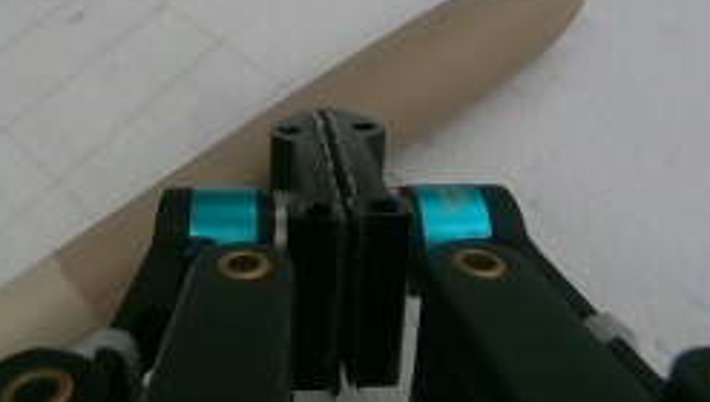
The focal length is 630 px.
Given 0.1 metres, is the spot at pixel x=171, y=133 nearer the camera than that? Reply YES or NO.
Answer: NO
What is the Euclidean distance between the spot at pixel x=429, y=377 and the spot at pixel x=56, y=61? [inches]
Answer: 4.3 inches
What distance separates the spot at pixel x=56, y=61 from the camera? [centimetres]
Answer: 13.3 centimetres
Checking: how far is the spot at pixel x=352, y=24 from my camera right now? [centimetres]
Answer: 14.2 centimetres
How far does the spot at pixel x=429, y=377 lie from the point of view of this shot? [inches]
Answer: 2.9 inches
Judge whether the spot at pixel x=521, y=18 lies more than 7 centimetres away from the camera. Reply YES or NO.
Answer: YES
